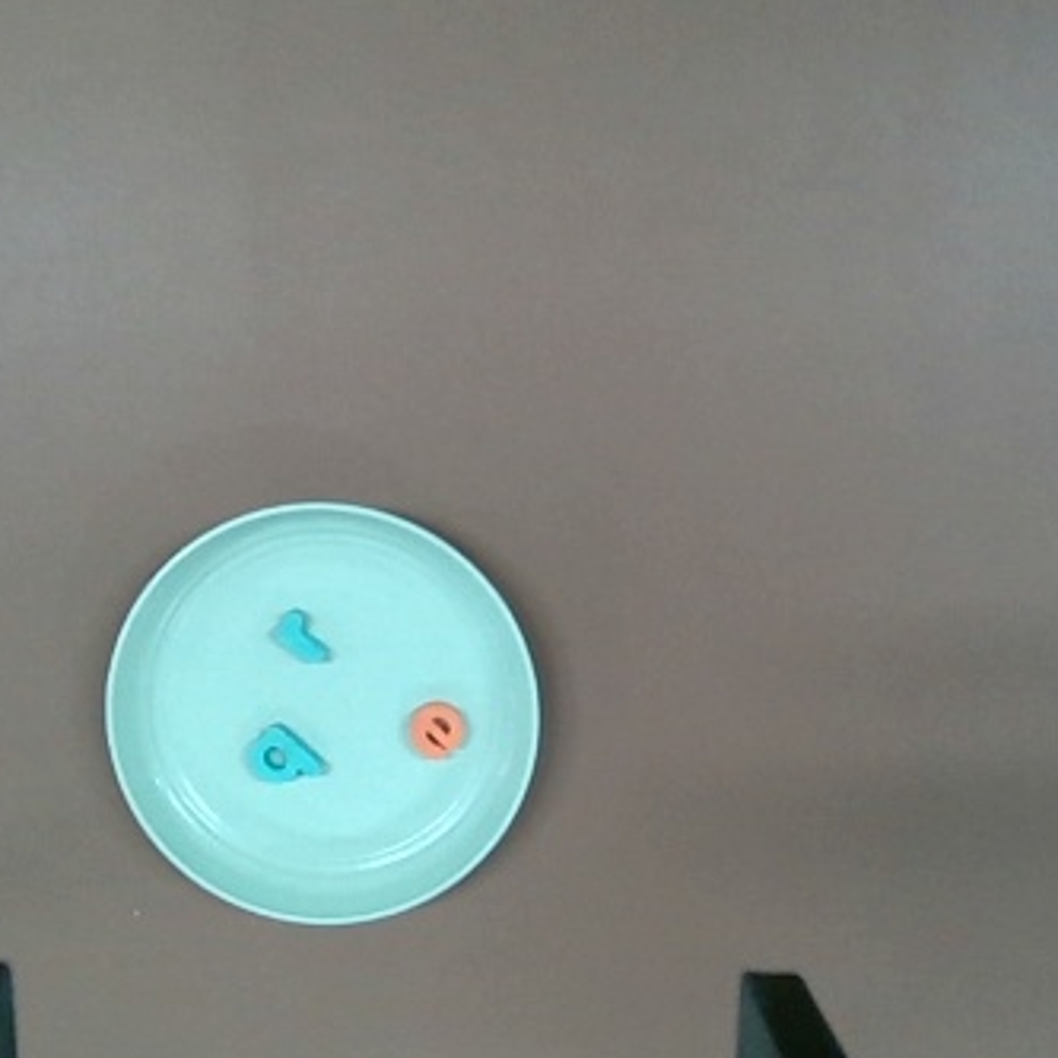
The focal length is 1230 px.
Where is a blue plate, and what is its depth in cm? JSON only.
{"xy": [322, 681], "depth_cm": 58.1}
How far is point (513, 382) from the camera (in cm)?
56.4
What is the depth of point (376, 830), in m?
0.589
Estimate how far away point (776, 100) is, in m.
0.544
